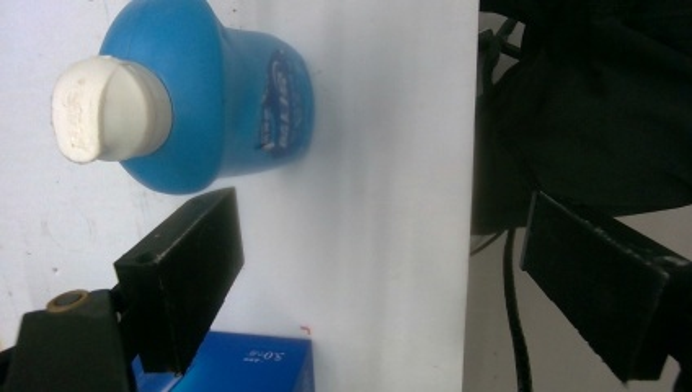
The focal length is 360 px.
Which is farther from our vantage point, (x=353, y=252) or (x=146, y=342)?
(x=353, y=252)

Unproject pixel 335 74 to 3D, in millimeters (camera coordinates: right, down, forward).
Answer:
(-9, -97, 282)

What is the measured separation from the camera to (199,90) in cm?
13.2

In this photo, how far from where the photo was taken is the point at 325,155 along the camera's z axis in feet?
0.977

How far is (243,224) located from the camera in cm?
32.3

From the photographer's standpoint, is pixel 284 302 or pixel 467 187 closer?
pixel 467 187

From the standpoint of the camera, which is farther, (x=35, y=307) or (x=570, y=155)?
(x=35, y=307)

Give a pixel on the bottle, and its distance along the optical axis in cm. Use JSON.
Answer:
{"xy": [224, 98], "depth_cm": 14.2}

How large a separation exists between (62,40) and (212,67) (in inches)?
10.79

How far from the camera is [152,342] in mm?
70

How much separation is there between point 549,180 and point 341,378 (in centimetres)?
28.9

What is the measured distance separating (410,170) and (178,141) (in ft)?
0.645

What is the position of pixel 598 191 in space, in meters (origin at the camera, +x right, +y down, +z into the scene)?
(0.253, -0.004, 0.354)

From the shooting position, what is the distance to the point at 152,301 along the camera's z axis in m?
0.067

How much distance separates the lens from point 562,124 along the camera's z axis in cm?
36.1

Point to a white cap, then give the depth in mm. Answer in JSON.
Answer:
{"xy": [105, 108], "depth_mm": 107}

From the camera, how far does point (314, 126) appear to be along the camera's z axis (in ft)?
0.961

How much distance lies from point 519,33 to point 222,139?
78.0 cm

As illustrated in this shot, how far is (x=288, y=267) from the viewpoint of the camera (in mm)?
326
